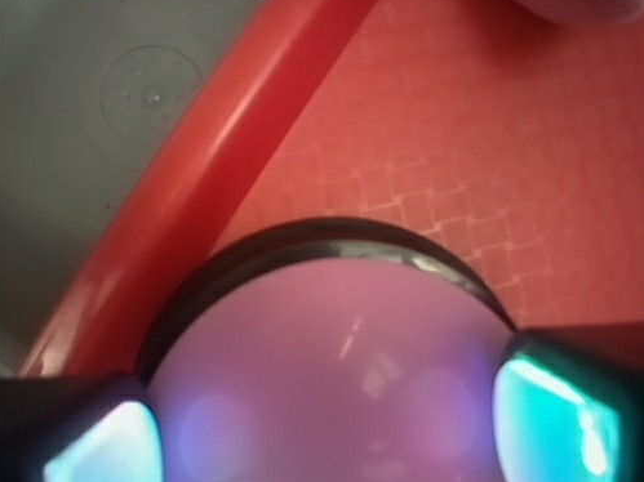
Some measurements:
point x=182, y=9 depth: 0.163 m
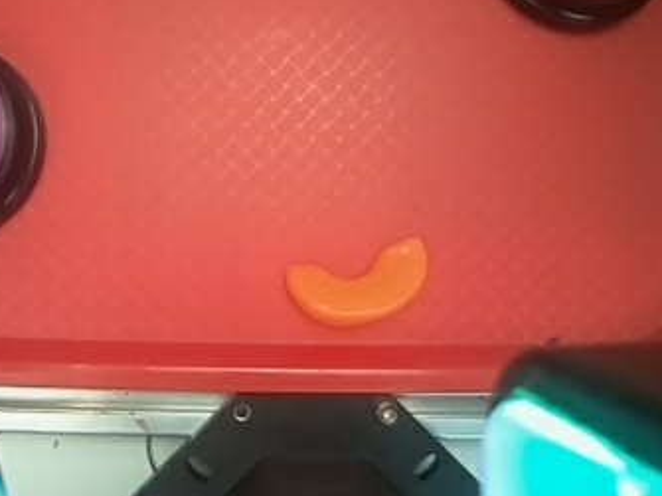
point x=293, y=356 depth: 0.279 m
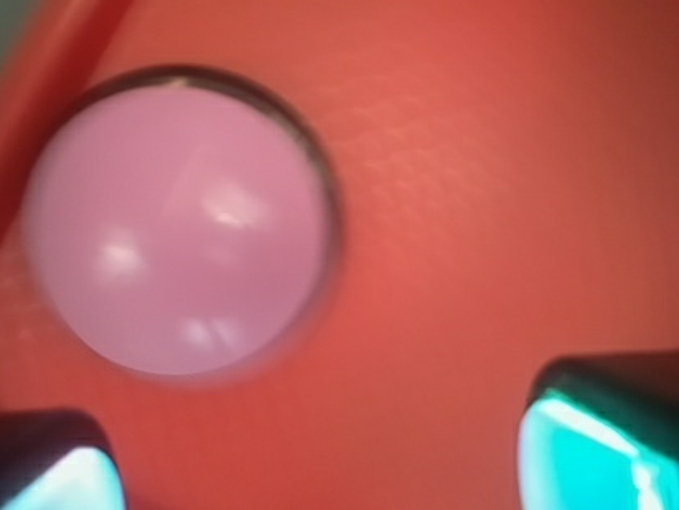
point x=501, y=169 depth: 0.176 m
